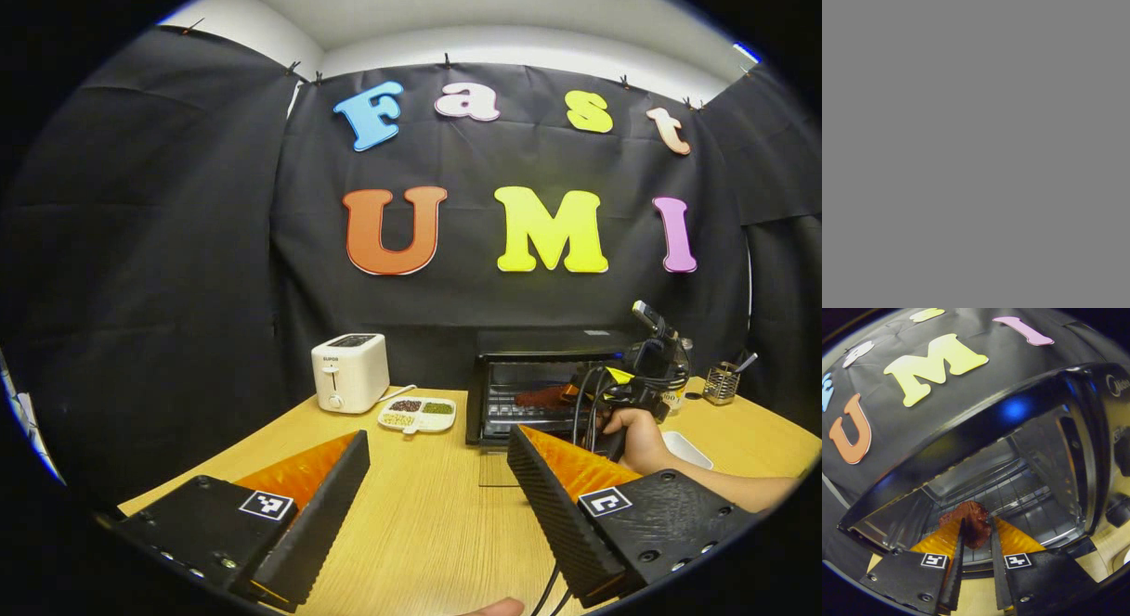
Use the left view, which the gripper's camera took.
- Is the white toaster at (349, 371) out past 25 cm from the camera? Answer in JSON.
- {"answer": true}
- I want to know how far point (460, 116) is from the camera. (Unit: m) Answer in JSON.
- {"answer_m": 0.750}
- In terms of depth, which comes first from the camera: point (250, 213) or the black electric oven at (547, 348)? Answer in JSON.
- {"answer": "black electric oven at (547, 348)"}
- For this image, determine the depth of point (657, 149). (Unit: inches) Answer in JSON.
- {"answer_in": 24.1}
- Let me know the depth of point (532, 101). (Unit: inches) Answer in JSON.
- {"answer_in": 27.5}
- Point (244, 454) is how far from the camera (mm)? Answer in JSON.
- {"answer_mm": 388}
